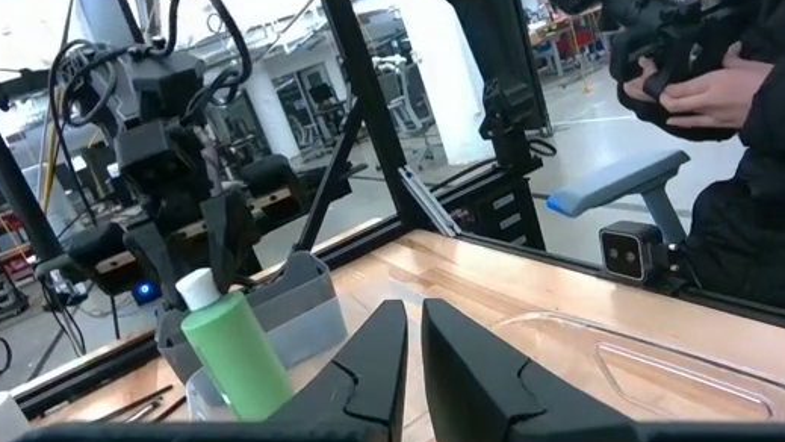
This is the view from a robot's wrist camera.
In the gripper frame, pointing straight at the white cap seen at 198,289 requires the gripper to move down.
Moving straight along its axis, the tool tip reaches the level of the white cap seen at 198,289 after 21.6 cm.
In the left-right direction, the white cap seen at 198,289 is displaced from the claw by 13.2 cm left.
